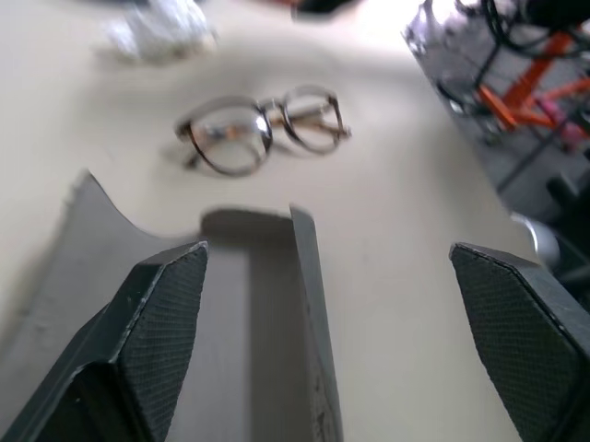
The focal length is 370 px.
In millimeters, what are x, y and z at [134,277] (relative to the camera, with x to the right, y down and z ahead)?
(-33, 11, 74)

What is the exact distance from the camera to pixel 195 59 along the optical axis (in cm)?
32.0

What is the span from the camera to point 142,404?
63 millimetres

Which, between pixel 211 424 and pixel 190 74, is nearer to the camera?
pixel 211 424

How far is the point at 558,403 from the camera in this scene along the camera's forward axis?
0.06 m

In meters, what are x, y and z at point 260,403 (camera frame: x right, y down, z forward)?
(-0.014, 0.072, 0.145)

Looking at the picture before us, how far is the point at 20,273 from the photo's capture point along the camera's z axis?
0.16 m

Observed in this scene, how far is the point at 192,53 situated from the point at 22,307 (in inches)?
10.06

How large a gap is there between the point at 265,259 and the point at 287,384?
0.06 m

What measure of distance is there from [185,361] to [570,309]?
0.08 meters

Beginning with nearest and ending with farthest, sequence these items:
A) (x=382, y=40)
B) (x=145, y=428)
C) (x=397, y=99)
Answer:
(x=145, y=428) → (x=397, y=99) → (x=382, y=40)

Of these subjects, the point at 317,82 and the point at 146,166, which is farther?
the point at 317,82

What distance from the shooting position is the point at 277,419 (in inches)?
5.59

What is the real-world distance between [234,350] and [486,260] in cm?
11.2

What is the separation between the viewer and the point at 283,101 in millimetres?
296

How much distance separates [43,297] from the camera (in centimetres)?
14.6

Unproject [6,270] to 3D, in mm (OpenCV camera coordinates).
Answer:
(-126, 20, 156)

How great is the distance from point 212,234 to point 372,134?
16.2 centimetres

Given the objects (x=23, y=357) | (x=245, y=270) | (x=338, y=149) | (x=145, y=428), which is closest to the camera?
(x=145, y=428)

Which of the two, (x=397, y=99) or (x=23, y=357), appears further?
(x=397, y=99)

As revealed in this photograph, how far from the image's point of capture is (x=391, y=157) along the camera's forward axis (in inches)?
10.79

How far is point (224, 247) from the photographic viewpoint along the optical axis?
0.626 feet

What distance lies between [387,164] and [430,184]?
0.03 meters
